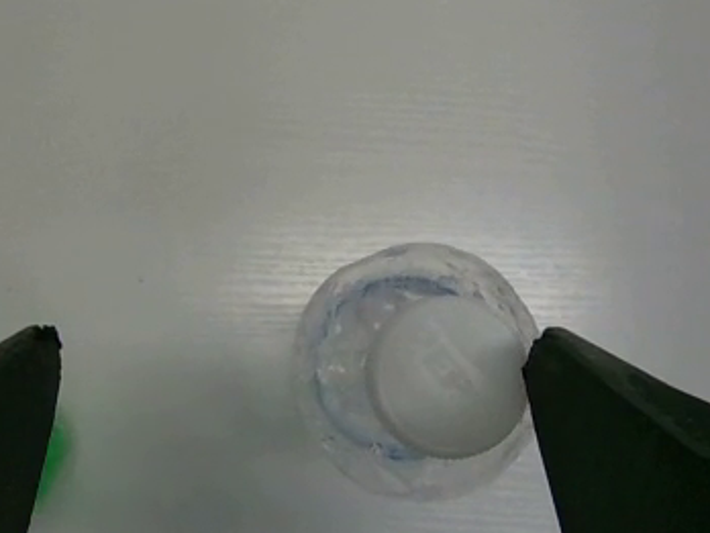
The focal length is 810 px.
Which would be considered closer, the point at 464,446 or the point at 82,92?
the point at 464,446

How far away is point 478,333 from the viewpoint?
0.508ft

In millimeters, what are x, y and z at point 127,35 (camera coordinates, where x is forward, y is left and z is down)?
(387, 113, -114)

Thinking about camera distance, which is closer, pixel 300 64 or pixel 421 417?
pixel 421 417

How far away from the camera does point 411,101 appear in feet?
1.28

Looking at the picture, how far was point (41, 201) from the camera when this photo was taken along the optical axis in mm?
377

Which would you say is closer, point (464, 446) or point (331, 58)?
point (464, 446)

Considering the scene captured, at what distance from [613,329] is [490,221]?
76mm

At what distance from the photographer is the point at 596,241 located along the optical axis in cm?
38.7

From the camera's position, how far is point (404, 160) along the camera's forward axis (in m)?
0.39

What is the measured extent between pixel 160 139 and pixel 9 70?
0.276ft

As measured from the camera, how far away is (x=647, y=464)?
101 millimetres

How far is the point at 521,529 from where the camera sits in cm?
37.3

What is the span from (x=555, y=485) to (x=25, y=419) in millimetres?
88

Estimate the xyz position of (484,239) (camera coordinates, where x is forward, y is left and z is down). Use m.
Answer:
(0.385, -0.061, -0.013)

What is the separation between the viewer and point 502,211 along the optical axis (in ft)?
1.27

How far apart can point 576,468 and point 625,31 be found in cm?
32.4

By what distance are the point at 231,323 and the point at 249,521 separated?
0.09 meters

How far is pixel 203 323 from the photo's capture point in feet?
1.23

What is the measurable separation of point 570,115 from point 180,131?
7.45 inches

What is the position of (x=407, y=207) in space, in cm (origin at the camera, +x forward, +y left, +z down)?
(38.5, -2.4, -2.8)
